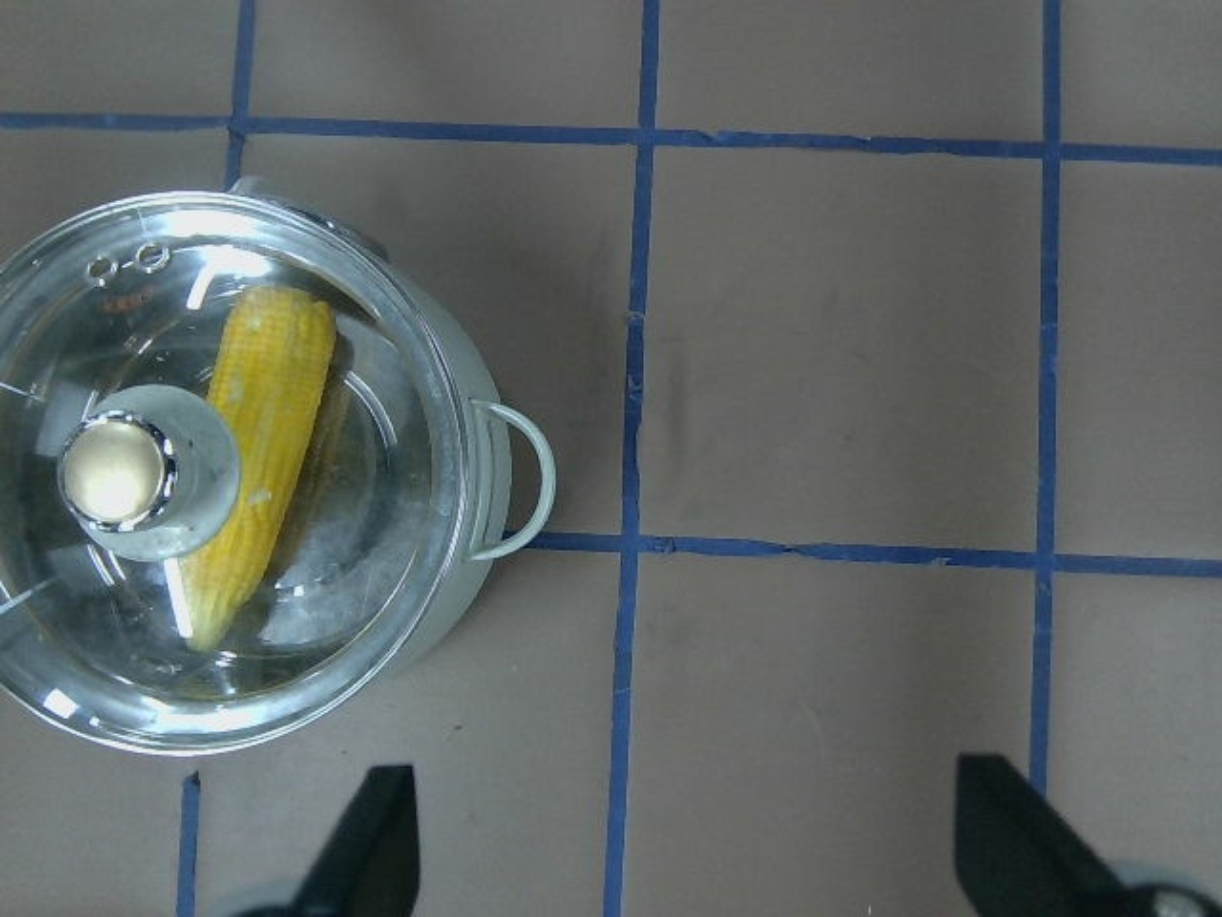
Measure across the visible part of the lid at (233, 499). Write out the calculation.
Actual size ~ 24.5 cm
Edge pixels: (233, 195), (233, 746)
Size in pixels = 746 - 195 = 551 px
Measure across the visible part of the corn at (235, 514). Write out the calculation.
Actual size ~ 17.8 cm
Edge pixels: (203, 651), (290, 288)
Size in pixels = sqrt((290 - 203)**2 + (651 - 288)**2) = 373 px
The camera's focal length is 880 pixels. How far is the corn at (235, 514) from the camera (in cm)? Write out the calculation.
Distance from the camera = focal length * actual size / size in pixels = 880 * 17.8 / 373 = 42.0 cm
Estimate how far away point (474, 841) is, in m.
0.503
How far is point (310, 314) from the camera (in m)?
0.429
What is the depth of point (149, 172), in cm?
52.2
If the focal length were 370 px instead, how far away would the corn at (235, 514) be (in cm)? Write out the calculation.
Distance from the camera = focal length * actual size / size in pixels = 370 * 17.8 / 373 = 17.7 cm
